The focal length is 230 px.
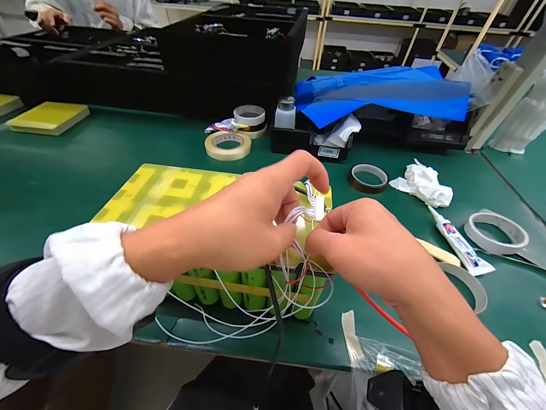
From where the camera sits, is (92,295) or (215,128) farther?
(215,128)

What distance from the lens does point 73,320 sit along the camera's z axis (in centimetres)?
13.4

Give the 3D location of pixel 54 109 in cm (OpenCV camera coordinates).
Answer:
(-68.8, -29.9, 73.0)

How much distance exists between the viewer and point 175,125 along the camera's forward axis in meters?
0.85

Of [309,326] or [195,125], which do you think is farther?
[195,125]

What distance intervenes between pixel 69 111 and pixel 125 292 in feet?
3.06

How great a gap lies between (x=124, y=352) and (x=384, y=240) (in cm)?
106.9

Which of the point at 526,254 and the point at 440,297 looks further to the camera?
the point at 526,254

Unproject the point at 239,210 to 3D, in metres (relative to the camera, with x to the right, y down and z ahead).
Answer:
(-0.023, 0.004, 0.155)

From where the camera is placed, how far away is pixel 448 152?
655mm

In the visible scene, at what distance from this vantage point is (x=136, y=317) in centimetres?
13.8

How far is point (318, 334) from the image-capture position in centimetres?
32.5

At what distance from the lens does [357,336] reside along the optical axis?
12.84 inches

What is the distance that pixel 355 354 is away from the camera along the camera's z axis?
307mm

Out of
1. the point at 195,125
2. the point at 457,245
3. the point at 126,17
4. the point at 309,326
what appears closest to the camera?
the point at 309,326

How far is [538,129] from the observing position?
594 mm

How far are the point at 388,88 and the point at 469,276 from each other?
0.54 metres

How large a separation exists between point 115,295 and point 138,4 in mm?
1495

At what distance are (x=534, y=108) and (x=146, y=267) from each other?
0.89m

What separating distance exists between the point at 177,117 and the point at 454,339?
928mm

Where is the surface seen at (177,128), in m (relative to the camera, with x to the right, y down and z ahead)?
(-0.351, -0.283, 0.857)

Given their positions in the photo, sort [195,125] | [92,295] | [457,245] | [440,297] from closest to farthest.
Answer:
[92,295], [440,297], [457,245], [195,125]

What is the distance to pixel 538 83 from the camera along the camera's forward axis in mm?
550
